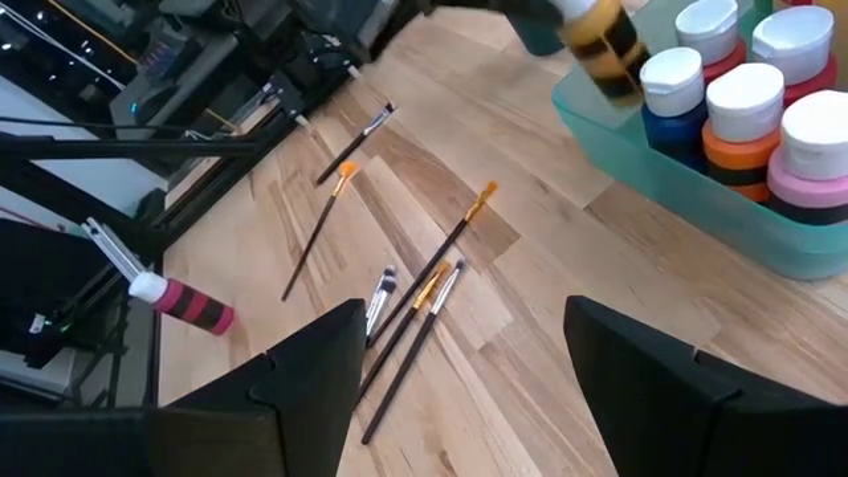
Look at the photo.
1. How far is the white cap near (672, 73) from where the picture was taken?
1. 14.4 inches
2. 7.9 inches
2.
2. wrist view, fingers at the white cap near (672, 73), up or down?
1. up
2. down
1.
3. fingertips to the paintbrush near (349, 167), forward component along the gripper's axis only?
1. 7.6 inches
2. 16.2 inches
2.
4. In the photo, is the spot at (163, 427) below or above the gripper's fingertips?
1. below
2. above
1.
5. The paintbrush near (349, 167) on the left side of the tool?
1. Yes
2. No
1.
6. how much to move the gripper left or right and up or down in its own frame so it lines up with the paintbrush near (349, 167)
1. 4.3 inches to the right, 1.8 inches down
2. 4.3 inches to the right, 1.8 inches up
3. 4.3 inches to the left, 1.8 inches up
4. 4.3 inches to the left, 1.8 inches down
4.
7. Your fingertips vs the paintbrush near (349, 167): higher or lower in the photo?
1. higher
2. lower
2.
